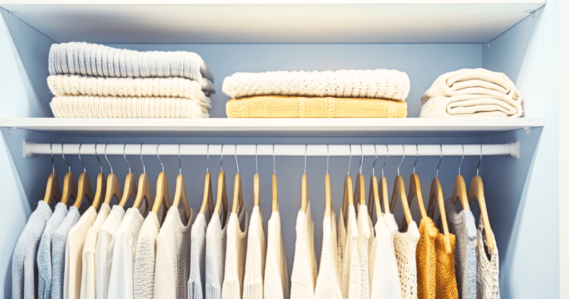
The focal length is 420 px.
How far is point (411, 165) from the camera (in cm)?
101.7
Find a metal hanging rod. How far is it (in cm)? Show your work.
Position in the image: (279, 148)
Endpoints: (23, 148), (518, 152)
Span in pixels = √((518 - 23)² + (152 - 148)²) = 495 px
Real span ≈ 100.5 cm
Depth = focal length · real span / span in pixels = 420 · 100.5 / 495 = 85.3 cm
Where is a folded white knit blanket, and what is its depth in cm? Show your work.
Position in the image: (321, 83)
Endpoints: (223, 83), (409, 83)
Span in pixels = 409 - 223 = 186 px
Real span ≈ 35.0 cm
Depth = focal length · real span / span in pixels = 420 · 35.0 / 186 = 79.0 cm
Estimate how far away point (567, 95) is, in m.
0.721
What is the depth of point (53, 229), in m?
0.799
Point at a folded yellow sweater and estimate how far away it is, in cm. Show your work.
Position in the image: (314, 108)
Endpoints: (225, 106), (406, 108)
Span in pixels = √((406 - 225)² + (108 - 106)²) = 181 px
Real span ≈ 34.1 cm
Depth = focal length · real span / span in pixels = 420 · 34.1 / 181 = 79.1 cm
